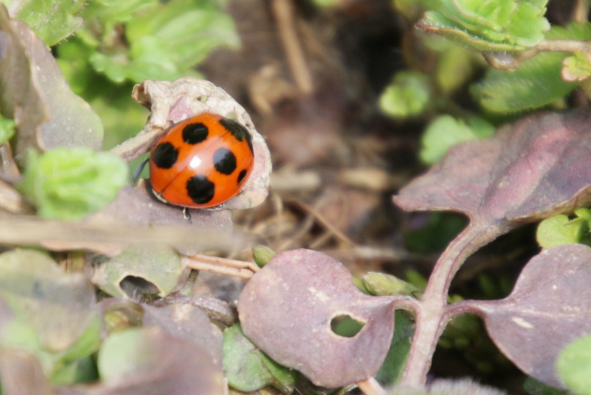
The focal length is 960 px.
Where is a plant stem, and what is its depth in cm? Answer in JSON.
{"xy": [438, 298], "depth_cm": 5.6}
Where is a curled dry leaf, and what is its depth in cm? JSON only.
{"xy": [309, 315], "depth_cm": 5.5}
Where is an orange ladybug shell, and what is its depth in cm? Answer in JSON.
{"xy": [201, 162], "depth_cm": 6.0}
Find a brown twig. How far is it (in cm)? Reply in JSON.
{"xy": [221, 266], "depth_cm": 5.9}
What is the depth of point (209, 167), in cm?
6.0
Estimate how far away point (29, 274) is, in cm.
5.1
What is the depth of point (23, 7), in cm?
6.1
